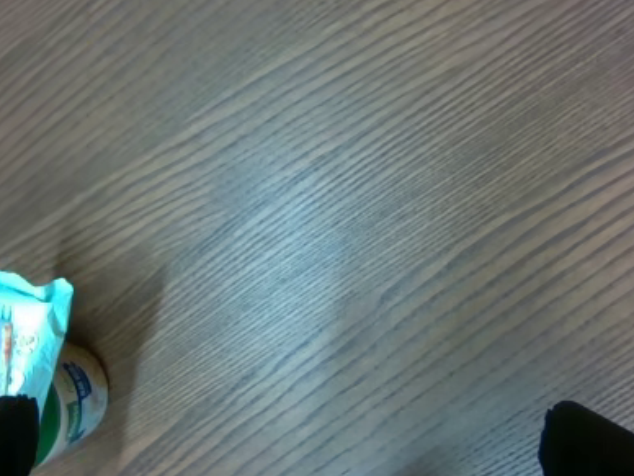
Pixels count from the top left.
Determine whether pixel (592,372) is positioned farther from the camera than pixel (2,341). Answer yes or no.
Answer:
Yes
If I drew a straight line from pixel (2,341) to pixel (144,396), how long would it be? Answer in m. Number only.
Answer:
0.129
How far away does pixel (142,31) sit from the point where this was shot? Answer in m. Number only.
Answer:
0.359
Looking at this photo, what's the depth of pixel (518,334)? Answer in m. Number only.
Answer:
0.326
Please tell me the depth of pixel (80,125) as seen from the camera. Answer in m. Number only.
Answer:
0.359
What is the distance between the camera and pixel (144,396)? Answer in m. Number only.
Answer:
0.345
